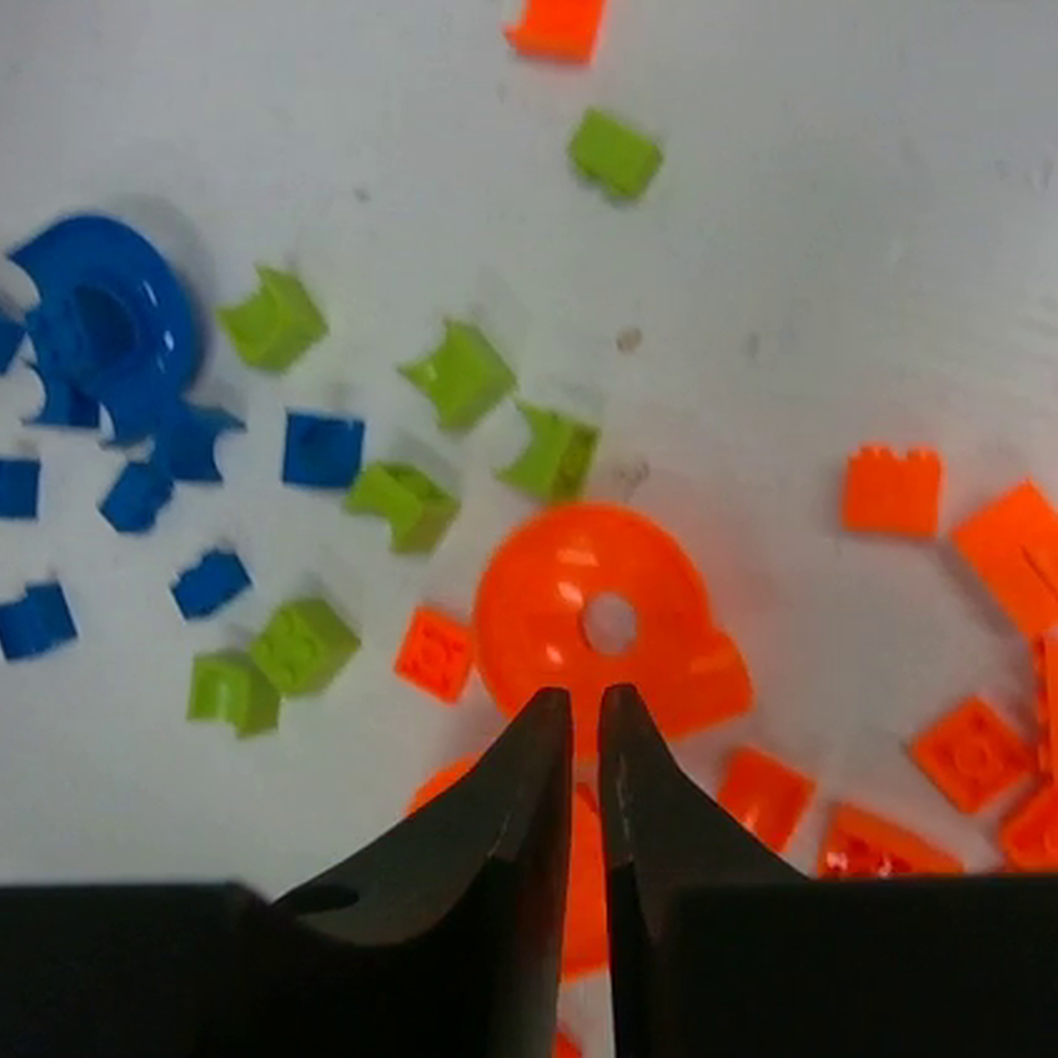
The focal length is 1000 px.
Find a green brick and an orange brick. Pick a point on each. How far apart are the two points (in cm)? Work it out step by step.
Green brick: pixel (607, 151), depth ≈ 19.0 cm
Orange brick: pixel (971, 753), depth ≈ 17.7 cm
Offset across the image ≈ 13.1 cm
Depth offset = 19.0 − 17.7 = 1.3 cm
Straight-line distance = √(offset across the image² + depth offset²) = √(13.1² + 1.3²) = 13.2 cm
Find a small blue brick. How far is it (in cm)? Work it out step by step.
Location: (319, 445)
Edges: (284, 448), (361, 454)
Apparent size = √((361 − 284)² + (454 − 448)²) = 77 px
Actual size ≈ 1.6 cm
Distance = focal length × actual size ÷ apparent size = 1000 × 1.6 ÷ 77 = 20.8 cm
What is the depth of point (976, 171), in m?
0.172
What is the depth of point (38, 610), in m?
0.248
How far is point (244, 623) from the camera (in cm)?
23.2
